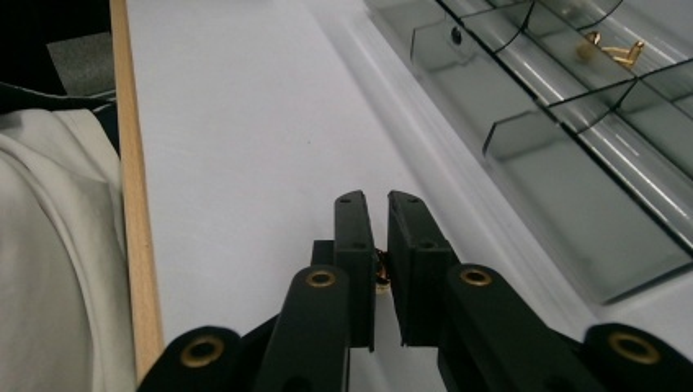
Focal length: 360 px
Is pixel (304, 82) more than 390 mm from where the picture was taken? Return JSON.
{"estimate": false}
Camera distance of pixel (675, 75) (millimeters)? Return JSON.
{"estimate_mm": 137}
In this picture, how far from the camera is pixel (589, 48) (millimeters)? Return JSON.
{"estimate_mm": 167}
What is the distance between the camera and pixel (670, 111) (millimeters)? Return JSON.
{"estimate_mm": 149}
